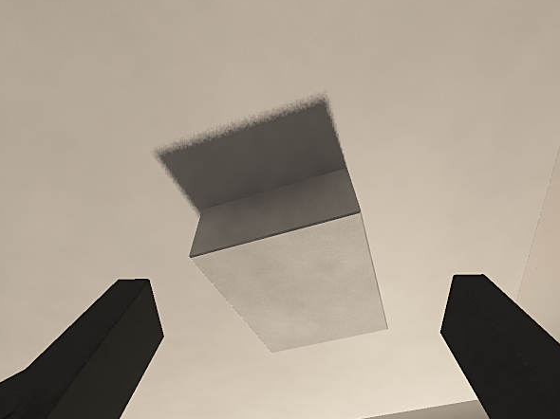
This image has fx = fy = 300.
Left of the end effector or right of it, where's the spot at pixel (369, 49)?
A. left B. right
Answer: B
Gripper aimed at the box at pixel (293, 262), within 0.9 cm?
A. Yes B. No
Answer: B
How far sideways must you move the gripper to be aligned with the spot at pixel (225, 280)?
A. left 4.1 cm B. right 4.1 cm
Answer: A
